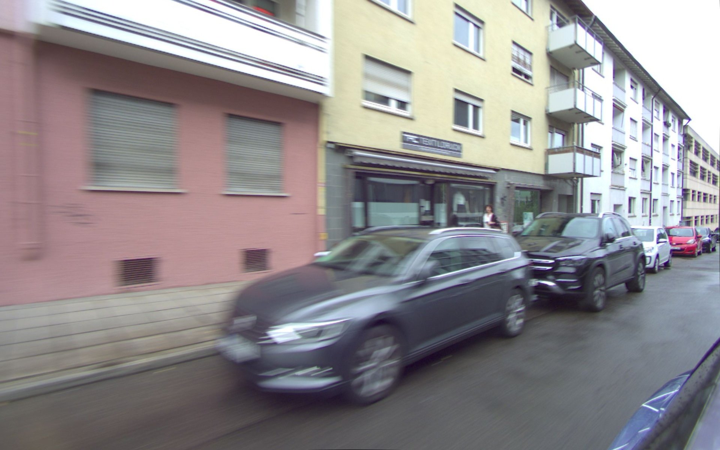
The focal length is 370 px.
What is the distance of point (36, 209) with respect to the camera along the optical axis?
5407 mm

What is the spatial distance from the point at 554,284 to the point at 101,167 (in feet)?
25.4

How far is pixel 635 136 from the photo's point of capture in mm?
26759

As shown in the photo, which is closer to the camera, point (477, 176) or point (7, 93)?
point (7, 93)

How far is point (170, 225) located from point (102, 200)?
109 cm

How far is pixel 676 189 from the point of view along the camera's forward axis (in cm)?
3725

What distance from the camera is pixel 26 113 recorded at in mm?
5287

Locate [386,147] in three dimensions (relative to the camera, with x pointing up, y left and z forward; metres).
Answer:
(1.90, -0.86, 10.12)

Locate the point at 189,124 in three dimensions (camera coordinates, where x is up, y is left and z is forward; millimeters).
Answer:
(1701, 3032, 6823)

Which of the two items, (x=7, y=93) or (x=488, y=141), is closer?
(x=7, y=93)

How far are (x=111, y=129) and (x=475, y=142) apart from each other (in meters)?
10.8

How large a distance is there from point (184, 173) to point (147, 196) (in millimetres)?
720

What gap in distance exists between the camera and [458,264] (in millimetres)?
4394

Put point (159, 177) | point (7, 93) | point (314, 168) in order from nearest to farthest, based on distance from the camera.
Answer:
point (7, 93) < point (159, 177) < point (314, 168)

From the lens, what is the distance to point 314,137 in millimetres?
8656

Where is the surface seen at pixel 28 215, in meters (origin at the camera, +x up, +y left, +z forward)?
(0.07, 4.67, 5.32)

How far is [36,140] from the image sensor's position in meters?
5.41

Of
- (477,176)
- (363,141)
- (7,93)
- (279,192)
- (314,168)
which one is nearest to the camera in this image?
(7,93)

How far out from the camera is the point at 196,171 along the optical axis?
6.93 m

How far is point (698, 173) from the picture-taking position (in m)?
64.8

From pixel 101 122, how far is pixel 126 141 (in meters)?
0.44

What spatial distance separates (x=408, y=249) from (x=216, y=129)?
4458 mm

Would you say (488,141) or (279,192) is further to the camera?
(488,141)
